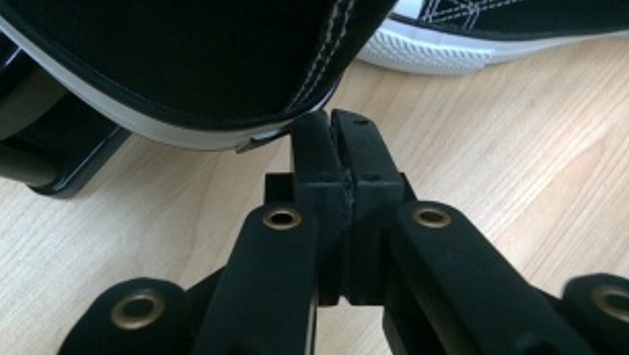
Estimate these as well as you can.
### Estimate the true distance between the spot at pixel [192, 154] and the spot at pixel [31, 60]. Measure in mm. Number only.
108

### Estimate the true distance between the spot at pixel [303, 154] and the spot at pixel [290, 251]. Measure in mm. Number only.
31

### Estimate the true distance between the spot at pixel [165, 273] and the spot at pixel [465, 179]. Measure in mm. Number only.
149

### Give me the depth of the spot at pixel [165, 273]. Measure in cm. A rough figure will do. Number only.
21

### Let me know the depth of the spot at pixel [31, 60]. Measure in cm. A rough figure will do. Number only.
11

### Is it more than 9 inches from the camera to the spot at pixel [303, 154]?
nope

